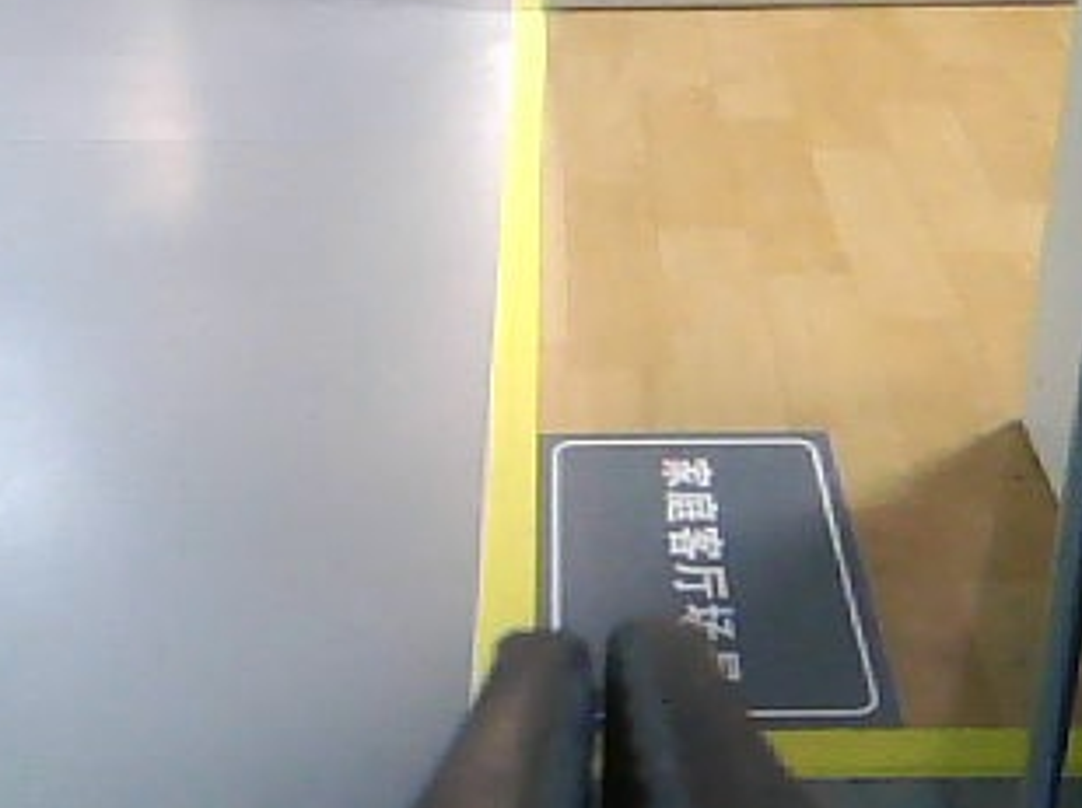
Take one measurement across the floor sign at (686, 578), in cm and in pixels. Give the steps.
True size ≈ 29.0 cm
Opposite edges: (544, 578), (863, 578)
Apparent size = 863 - 544 = 319 px
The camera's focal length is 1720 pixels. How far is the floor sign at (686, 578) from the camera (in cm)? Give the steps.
Distance from the camera = focal length * true size / apparent size = 1720 * 29.0 / 319 = 156.4 cm
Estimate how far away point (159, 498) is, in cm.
169.7
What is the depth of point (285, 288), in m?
2.059
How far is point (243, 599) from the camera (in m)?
1.555
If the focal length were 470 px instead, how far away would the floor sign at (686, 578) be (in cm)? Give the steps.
Distance from the camera = focal length * true size / apparent size = 470 * 29.0 / 319 = 42.7 cm
